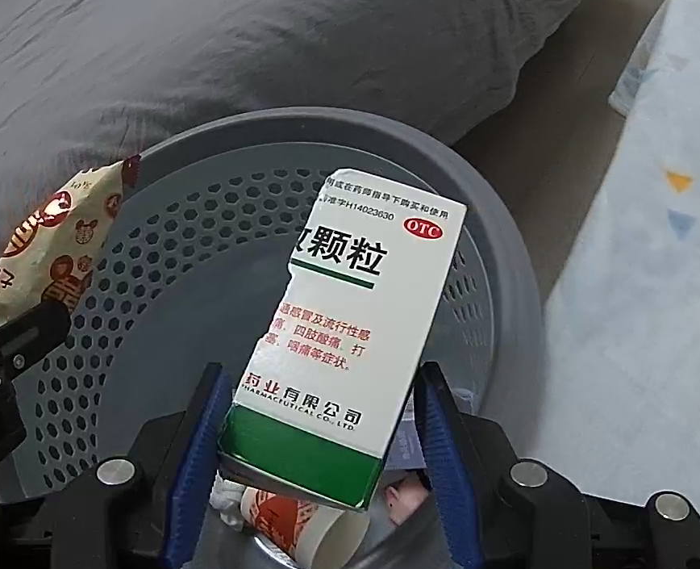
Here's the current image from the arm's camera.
| distance camera to the wrapper at pixel <53, 248> | 161mm. |
| Distance (the wrapper at pixel <53, 248>, the basket at pixel <489, 232>) | 165mm. |
| closer to camera (the spot at pixel <427, 245> vs the spot at pixel <461, 106>) | The spot at pixel <427, 245>. |
